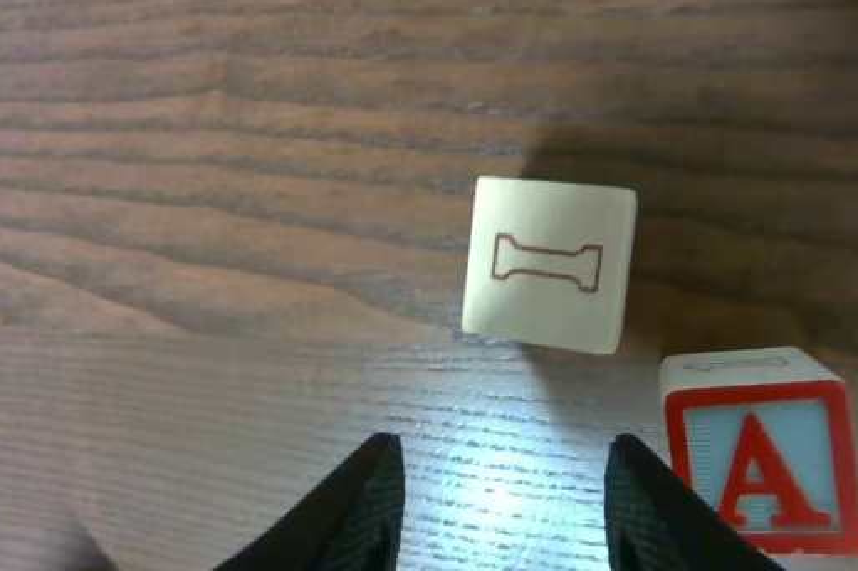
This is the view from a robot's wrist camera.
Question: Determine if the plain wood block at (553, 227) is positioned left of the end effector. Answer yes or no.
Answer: No.

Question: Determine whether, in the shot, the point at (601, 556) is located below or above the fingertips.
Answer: Below.

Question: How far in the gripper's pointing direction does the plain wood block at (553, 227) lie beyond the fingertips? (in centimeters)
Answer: About 2.1 cm.

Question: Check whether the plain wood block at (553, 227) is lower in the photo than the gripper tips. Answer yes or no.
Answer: No.

